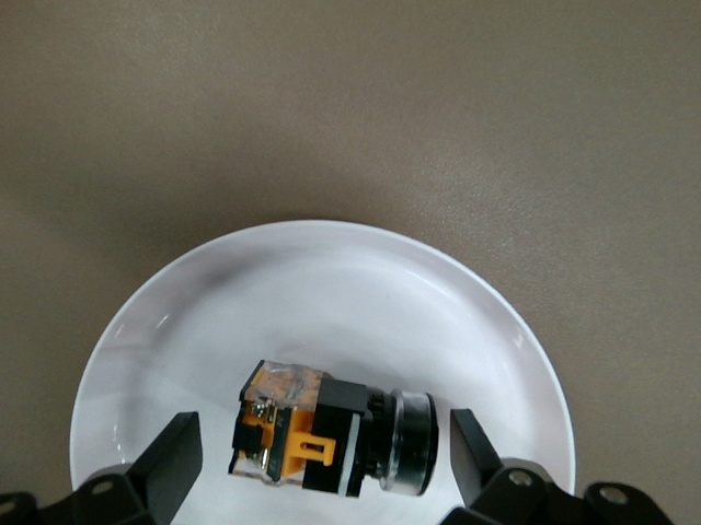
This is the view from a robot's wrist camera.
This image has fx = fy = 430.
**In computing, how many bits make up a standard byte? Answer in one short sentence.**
A standard byte is made up of eight bits.

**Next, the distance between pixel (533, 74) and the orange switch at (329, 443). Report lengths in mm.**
About 148 millimetres

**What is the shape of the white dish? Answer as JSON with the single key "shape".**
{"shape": "round"}

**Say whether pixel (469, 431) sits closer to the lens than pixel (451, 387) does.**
Yes

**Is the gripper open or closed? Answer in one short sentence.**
The gripper is open.

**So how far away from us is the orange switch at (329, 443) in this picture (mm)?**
About 131 millimetres

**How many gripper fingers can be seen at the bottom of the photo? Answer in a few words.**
Two gripper fingers.

